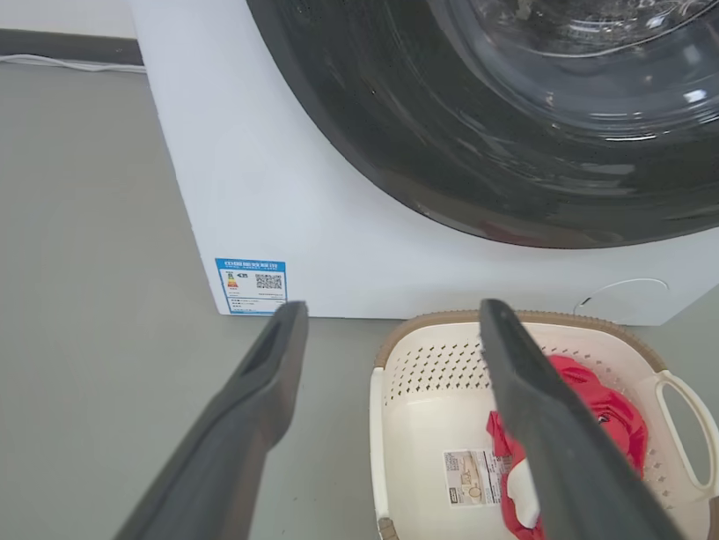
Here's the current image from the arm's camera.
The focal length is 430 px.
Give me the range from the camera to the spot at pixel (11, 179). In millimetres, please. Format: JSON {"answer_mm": 634}
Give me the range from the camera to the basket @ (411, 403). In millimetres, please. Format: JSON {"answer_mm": 491}
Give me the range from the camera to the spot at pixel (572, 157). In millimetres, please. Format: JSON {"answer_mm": 303}
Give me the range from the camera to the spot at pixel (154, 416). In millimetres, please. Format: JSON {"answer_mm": 474}
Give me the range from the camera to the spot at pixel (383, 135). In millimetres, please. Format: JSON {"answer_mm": 283}
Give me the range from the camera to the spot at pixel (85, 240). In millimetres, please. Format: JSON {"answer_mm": 587}
